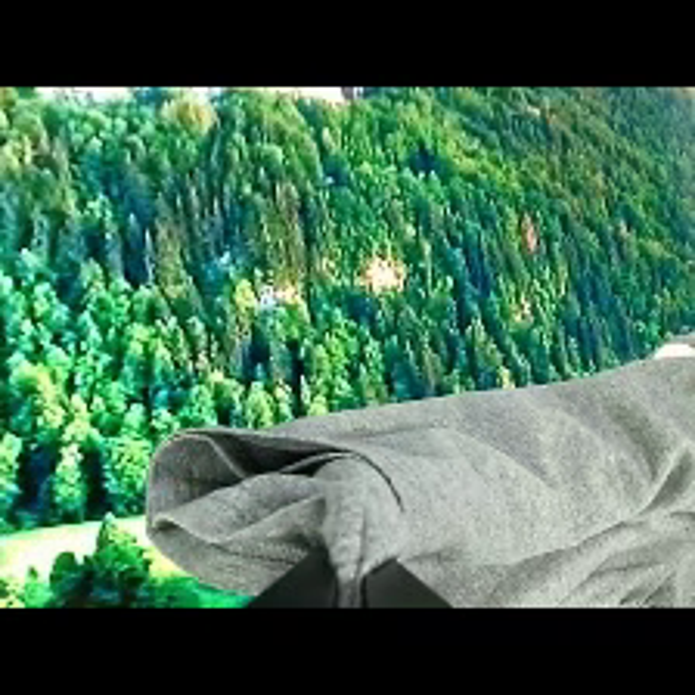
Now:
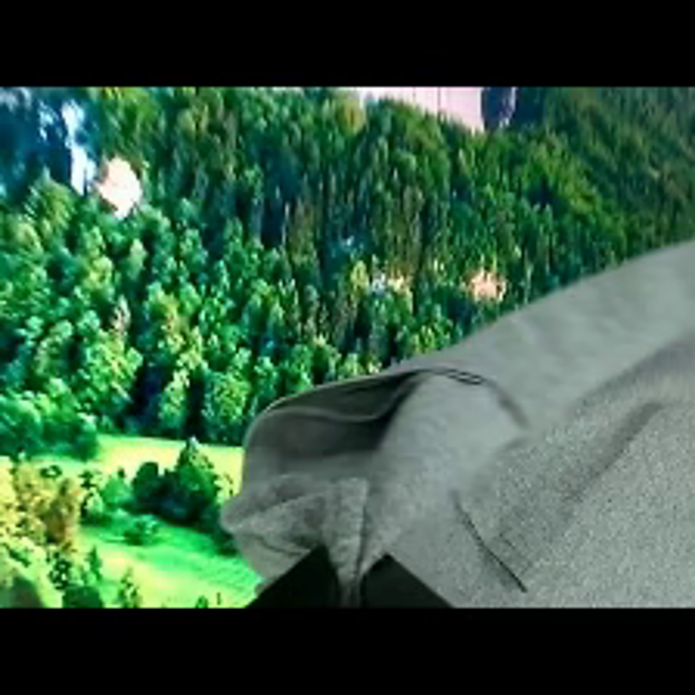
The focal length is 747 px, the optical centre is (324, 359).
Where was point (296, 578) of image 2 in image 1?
on the gripper
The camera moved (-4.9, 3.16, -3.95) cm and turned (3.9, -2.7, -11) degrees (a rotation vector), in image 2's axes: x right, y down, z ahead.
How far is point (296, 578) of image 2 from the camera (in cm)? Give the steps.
Match in image 1: it moves with the camera, so can't triangulate
Depth ≈ 10.7 cm
